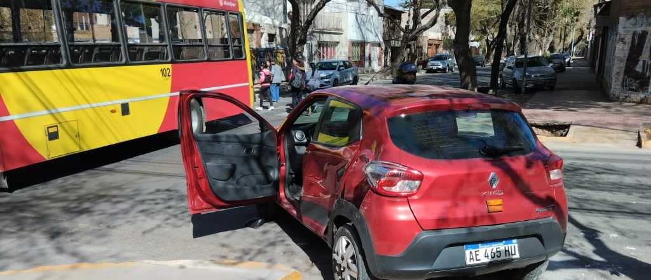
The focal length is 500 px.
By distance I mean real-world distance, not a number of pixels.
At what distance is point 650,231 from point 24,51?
802 centimetres

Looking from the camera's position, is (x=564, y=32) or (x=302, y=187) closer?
(x=302, y=187)

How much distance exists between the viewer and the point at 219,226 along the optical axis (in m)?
5.50

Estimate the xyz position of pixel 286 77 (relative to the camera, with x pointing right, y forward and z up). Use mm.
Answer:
(-2389, 30656, 3788)

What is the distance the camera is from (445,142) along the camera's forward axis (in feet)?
11.2

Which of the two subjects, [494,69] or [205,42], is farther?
[494,69]

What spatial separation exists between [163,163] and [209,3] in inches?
155

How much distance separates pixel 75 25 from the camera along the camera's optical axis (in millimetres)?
7848

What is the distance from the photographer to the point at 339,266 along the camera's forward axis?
146 inches

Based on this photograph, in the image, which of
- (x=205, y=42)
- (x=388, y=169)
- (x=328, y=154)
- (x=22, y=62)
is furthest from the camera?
(x=205, y=42)

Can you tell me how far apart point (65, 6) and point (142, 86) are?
187cm

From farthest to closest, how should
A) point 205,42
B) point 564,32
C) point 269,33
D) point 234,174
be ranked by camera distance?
point 564,32, point 269,33, point 205,42, point 234,174

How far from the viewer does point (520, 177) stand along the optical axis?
337cm

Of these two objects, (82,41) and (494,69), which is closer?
(82,41)

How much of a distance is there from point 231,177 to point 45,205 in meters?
2.86

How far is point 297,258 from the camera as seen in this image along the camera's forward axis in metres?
4.59

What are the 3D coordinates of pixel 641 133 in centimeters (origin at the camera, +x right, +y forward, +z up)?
(635, 1009, 13)

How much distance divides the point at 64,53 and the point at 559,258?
23.5ft

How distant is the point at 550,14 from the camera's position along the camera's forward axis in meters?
46.3

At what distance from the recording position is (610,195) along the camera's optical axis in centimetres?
650

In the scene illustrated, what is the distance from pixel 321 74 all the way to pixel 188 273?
20.4m

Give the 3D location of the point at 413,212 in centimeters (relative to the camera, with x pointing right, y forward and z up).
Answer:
(55, 316, -46)

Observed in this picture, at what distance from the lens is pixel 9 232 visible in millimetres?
5312
